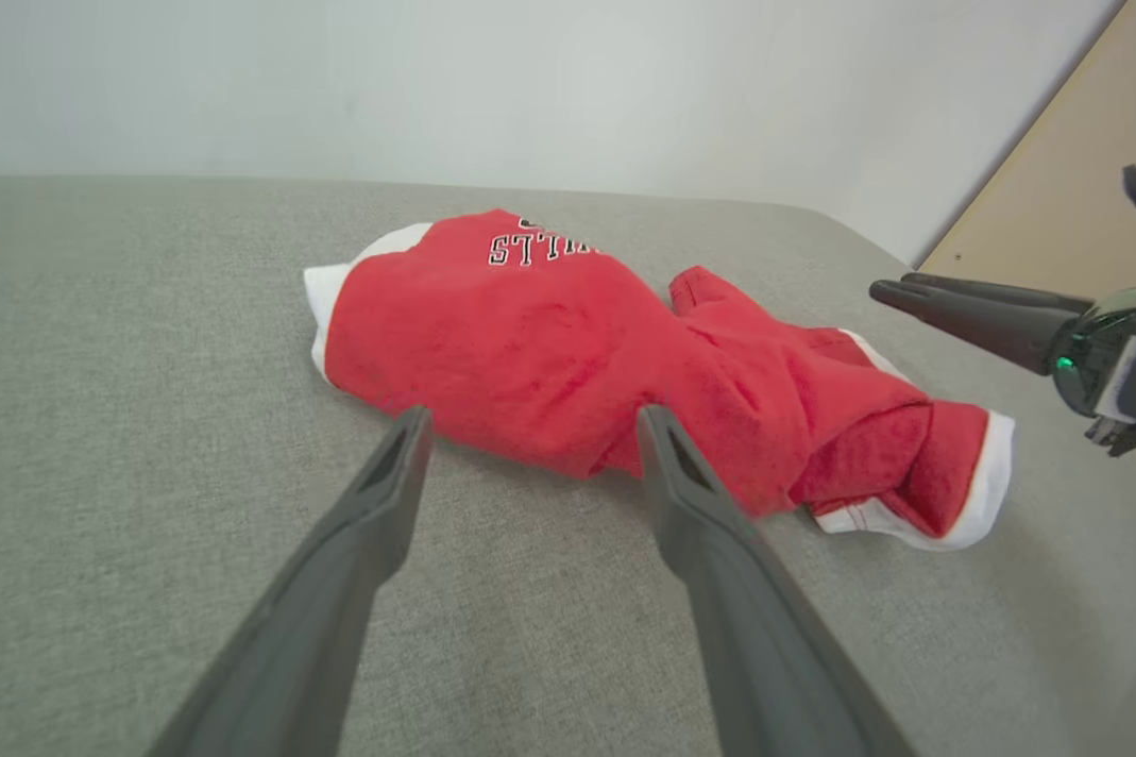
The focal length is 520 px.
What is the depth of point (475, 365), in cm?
17.6
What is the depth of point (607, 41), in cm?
54.6
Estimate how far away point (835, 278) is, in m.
0.45
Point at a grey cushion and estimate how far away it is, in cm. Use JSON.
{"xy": [111, 444], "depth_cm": 16.2}
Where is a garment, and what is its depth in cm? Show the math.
Position in the image: (489, 322)
Edges: (304, 276), (1007, 478)
Span in the image = sqrt((1007 - 304)^2 + (478 - 276)^2) = 731 px
Physical span: about 25.4 cm
Depth = focal length * physical span / span in the image = 520 * 25.4 / 731 = 18.1 cm
